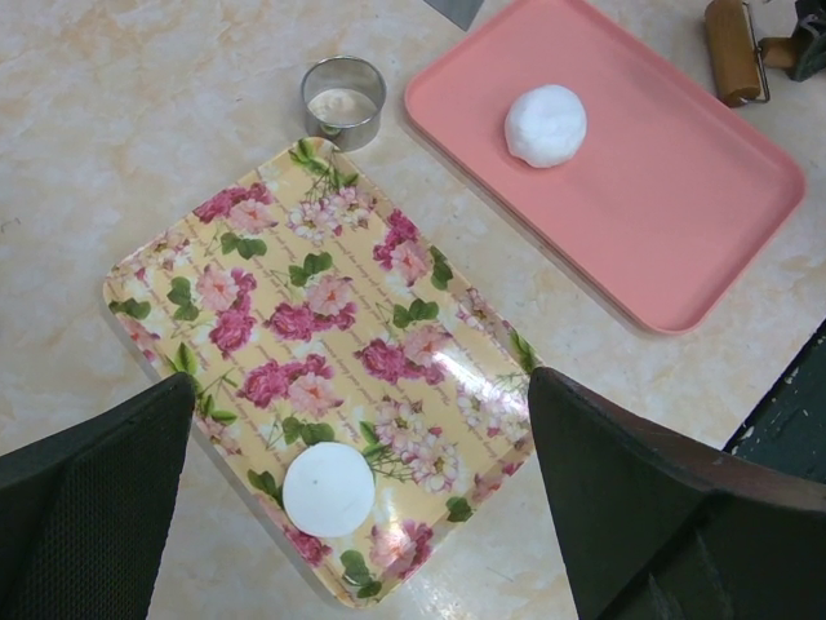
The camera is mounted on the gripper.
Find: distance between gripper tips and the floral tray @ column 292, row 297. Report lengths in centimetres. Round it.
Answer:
28
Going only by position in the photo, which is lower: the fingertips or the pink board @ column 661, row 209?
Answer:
the fingertips
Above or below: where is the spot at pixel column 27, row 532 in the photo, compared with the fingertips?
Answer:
below
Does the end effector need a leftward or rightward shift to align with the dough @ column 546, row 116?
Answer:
right
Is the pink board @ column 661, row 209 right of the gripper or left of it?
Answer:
right
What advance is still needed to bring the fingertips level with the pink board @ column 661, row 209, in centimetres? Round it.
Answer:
28
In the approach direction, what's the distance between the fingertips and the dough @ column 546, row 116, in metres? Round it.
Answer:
0.33
